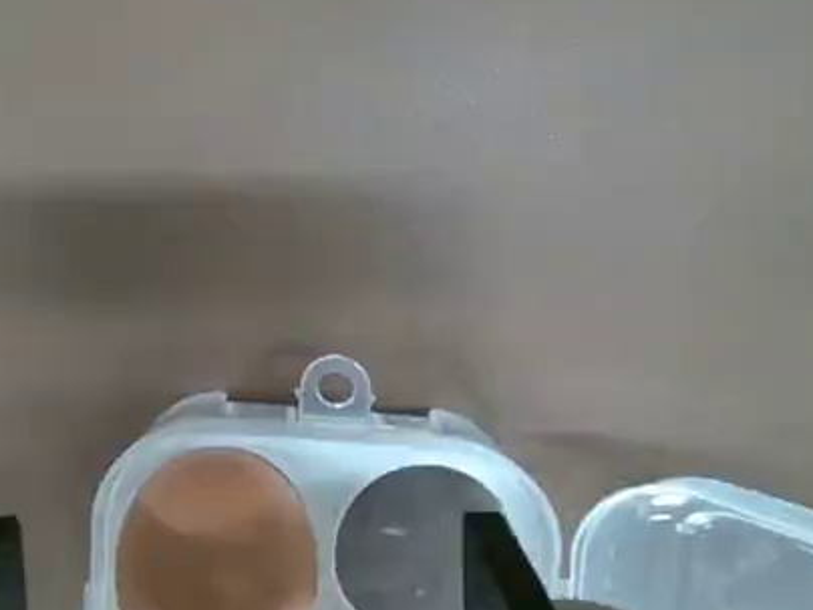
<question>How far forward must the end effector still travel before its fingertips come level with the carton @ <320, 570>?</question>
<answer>17 millimeters forward.</answer>
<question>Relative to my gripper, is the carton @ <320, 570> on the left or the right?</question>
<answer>Right, judging by the image.</answer>
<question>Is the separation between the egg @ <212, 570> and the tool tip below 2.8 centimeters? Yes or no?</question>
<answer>Yes.</answer>
